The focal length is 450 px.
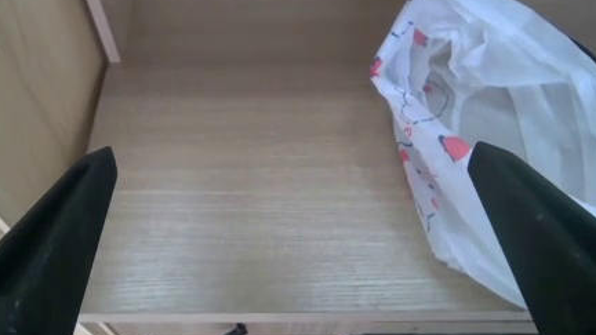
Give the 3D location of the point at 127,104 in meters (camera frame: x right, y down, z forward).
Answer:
(-0.204, -0.076, 0.532)

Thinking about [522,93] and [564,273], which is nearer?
[564,273]

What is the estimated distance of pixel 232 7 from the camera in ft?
2.134

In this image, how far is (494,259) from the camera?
421 millimetres

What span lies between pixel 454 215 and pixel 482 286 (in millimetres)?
72

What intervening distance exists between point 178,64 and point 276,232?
10.49 inches

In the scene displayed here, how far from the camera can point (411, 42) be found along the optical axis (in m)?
0.549

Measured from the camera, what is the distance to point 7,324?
0.227ft

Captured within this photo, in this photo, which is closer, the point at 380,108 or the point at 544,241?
the point at 544,241

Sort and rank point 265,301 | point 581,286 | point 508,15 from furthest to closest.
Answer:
1. point 508,15
2. point 265,301
3. point 581,286

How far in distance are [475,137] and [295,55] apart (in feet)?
0.788

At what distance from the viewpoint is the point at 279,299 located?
0.418 m

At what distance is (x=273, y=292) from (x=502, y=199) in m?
0.330

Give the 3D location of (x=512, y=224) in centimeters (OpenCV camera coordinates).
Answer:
(5.1, 1.4, 11.4)

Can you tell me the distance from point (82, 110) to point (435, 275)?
0.423 meters

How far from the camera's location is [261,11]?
650 mm

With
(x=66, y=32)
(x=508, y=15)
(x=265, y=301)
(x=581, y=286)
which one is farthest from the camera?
(x=508, y=15)

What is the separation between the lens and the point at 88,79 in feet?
1.738

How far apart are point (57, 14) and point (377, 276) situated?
41.2 centimetres

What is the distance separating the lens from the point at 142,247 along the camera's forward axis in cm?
43.3

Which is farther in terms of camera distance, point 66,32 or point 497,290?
point 66,32

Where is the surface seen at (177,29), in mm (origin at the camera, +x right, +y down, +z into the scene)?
(-164, -187, 614)

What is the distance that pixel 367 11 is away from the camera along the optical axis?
0.670 m
